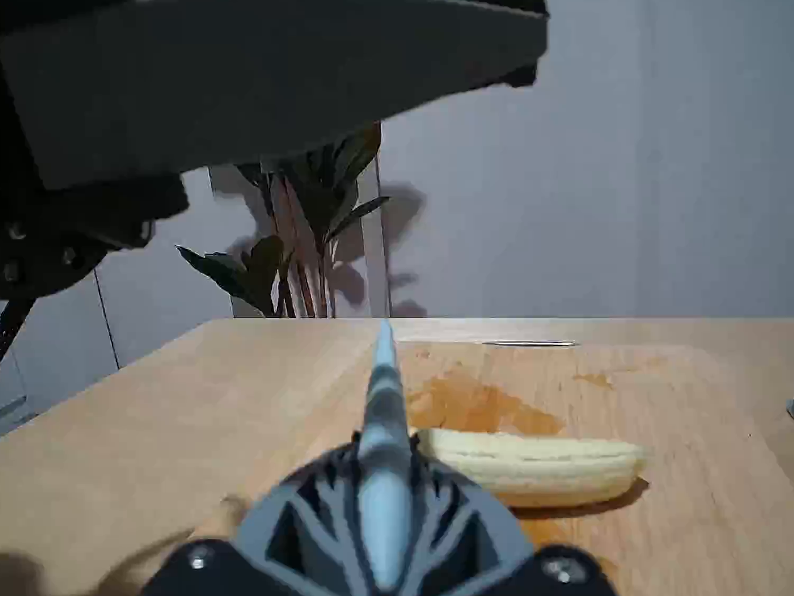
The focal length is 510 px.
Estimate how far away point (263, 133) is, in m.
0.076
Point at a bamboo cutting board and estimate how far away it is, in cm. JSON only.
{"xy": [715, 557], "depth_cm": 17.4}
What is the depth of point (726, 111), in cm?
114.8
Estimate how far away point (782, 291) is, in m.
1.225
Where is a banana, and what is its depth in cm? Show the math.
Location: (527, 469)
Edges: (527, 507), (532, 436)
Size in the image = sqrt((532 - 527)^2 + (507 - 436)^2) = 71 px
Real size: about 2.9 cm
Depth = focal length * real size / size in the image = 510 * 2.9 / 71 = 20.8 cm
